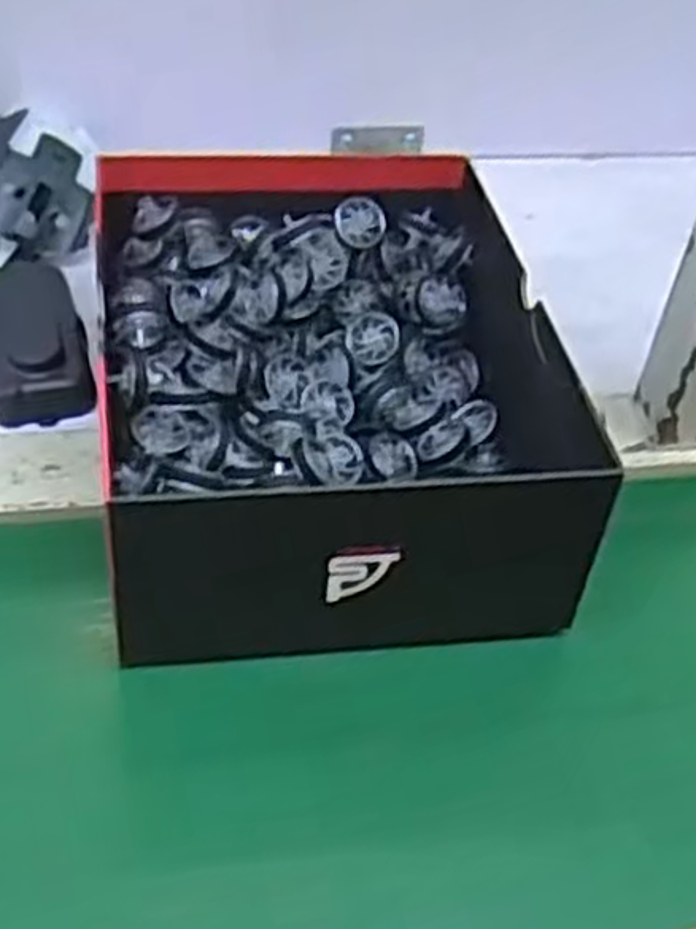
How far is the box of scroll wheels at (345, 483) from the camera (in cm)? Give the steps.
Endpoints: (99, 450), (617, 450)
Real size ≈ 23.3 cm
Size in the image = 617 − 99 = 518 px
Focal length ≈ 1140 px
Depth = focal length × real size / size in the image = 1140 × 23.3 / 518 = 51.3 cm
